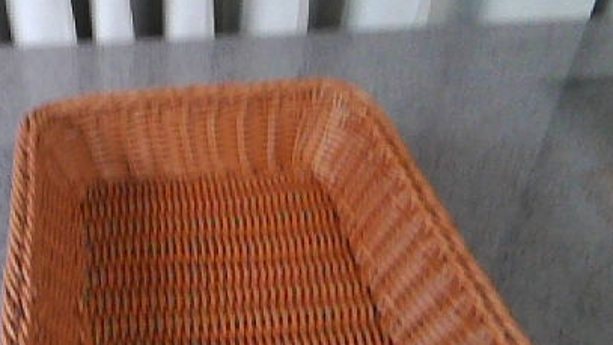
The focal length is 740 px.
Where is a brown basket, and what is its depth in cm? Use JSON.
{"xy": [261, 220], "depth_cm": 48.5}
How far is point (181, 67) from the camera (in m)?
0.67
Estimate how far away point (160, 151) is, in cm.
51.8
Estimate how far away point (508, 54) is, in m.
0.69
